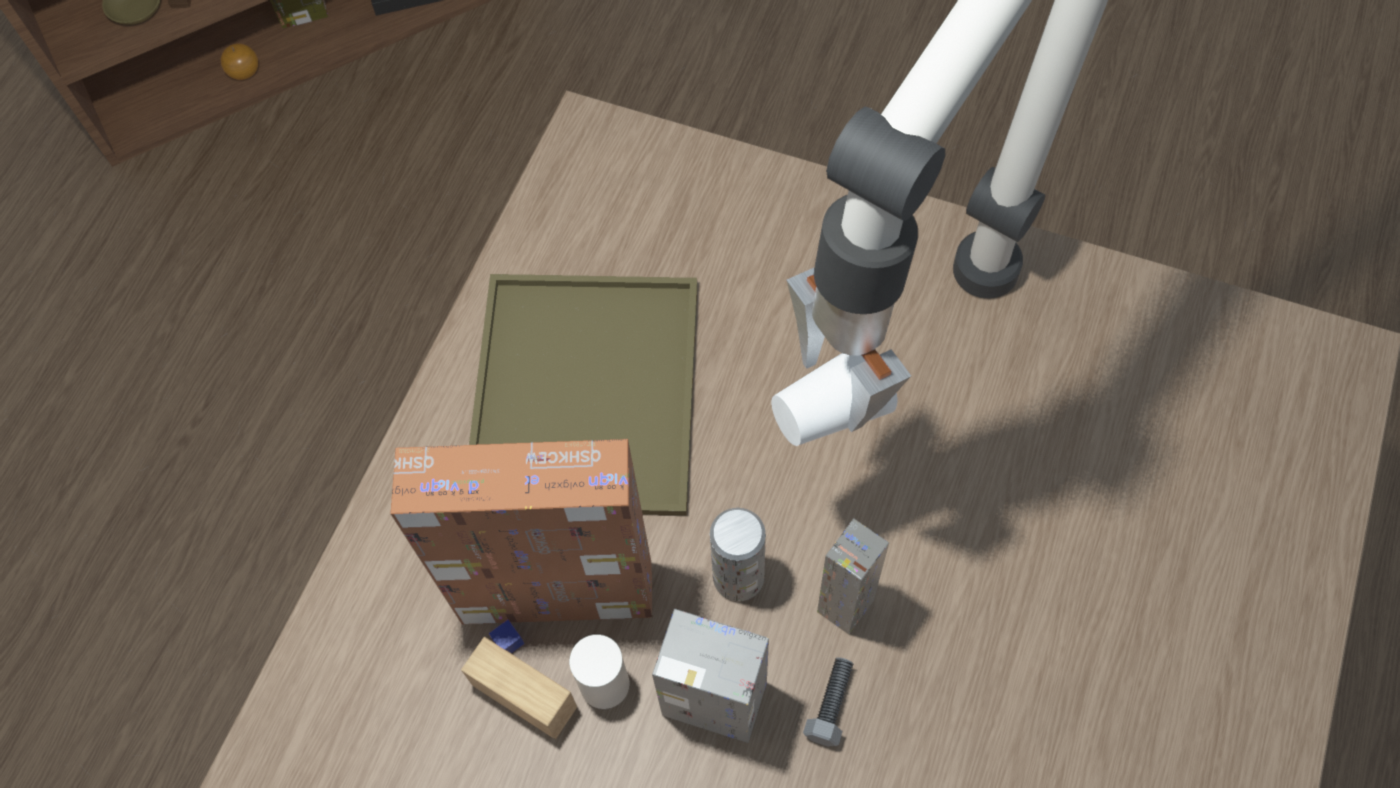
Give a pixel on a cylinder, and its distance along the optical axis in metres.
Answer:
[599, 671], 1.284 metres

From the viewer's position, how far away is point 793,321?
154.4 centimetres

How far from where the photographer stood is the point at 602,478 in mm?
1128

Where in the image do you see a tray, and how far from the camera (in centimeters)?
(593, 371), 152.1 centimeters

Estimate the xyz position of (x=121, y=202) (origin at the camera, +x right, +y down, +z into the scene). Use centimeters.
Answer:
(-107.7, -35.6, 255.0)

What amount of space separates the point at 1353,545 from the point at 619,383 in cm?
78.5

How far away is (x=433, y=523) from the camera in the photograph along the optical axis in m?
1.142

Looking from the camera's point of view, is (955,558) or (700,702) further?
(955,558)

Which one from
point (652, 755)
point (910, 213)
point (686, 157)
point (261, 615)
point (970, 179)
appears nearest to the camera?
point (910, 213)

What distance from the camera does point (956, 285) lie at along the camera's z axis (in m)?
1.558

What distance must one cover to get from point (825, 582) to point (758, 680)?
0.396ft

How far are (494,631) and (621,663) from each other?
158mm

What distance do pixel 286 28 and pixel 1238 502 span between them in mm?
2051

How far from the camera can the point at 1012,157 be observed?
1.362 metres

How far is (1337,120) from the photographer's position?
2546 millimetres

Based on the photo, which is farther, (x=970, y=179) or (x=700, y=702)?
(x=970, y=179)

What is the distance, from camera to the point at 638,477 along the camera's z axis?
1.463m

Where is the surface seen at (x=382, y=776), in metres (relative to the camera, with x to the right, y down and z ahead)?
(-0.309, 0.373, 1.335)

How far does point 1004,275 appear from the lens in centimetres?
152.1
